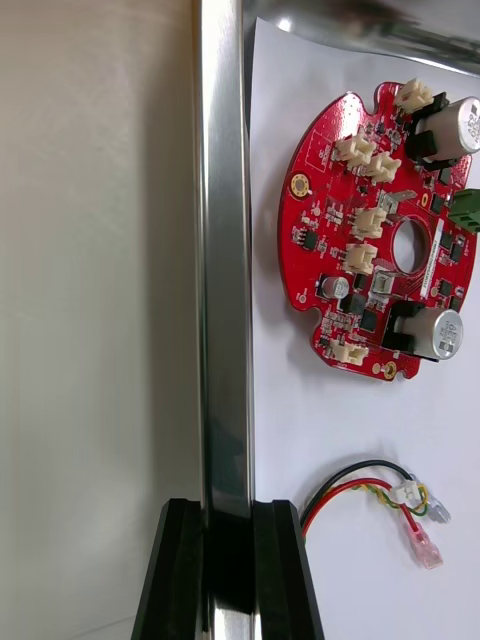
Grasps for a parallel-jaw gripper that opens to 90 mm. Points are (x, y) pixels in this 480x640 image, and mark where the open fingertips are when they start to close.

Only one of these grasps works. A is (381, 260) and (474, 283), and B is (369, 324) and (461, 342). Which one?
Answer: B

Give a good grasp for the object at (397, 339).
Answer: [[409, 381], [428, 275]]

